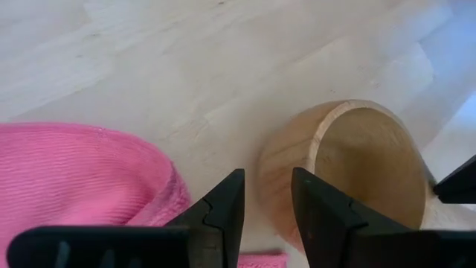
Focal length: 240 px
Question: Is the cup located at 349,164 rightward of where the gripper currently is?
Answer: yes

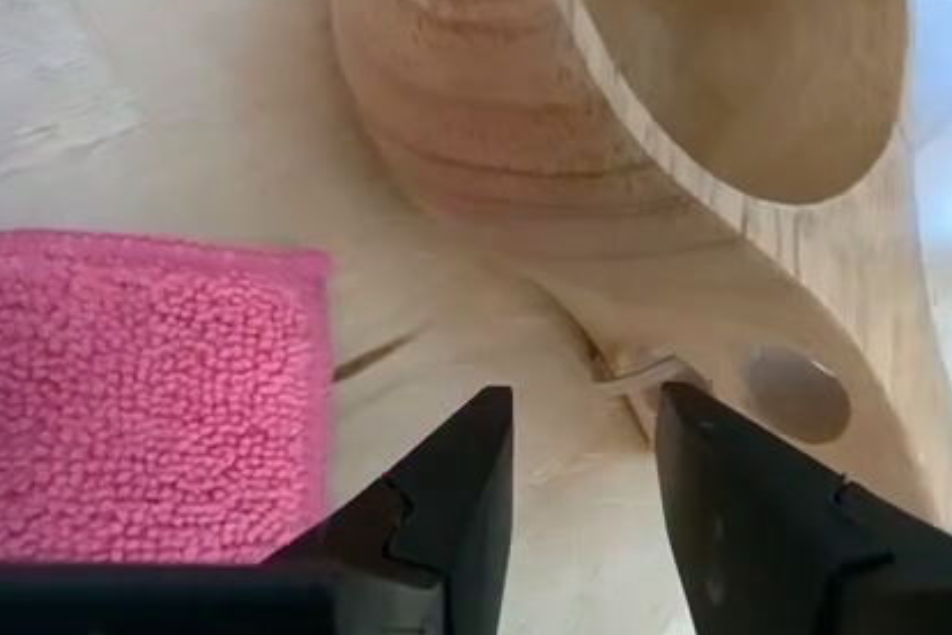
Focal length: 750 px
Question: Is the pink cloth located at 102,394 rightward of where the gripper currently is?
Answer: no

